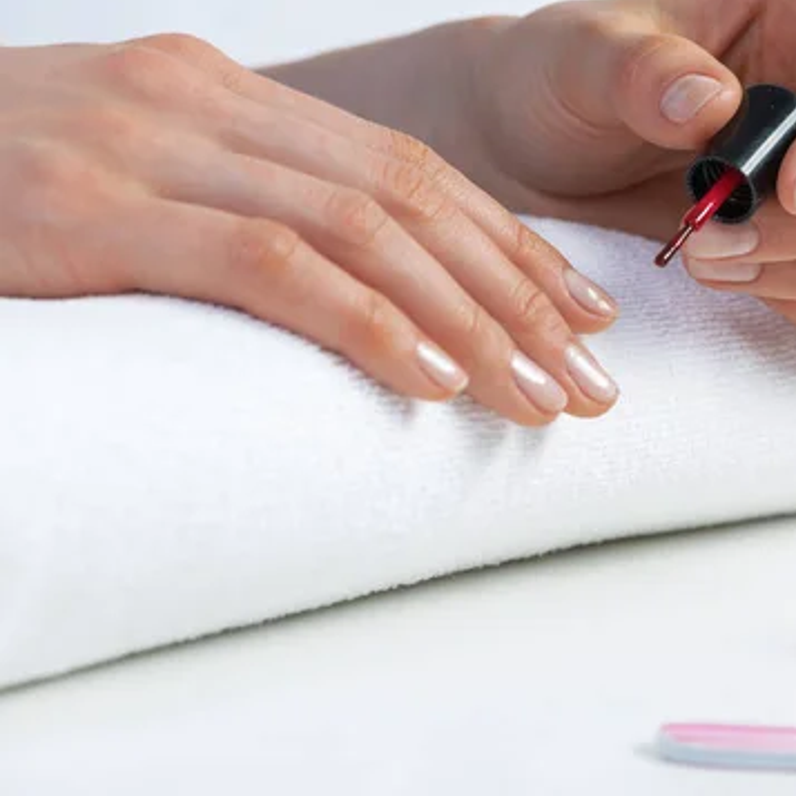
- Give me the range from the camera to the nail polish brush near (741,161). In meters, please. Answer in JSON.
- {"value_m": 0.675}
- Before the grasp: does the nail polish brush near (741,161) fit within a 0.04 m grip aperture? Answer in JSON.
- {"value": true}
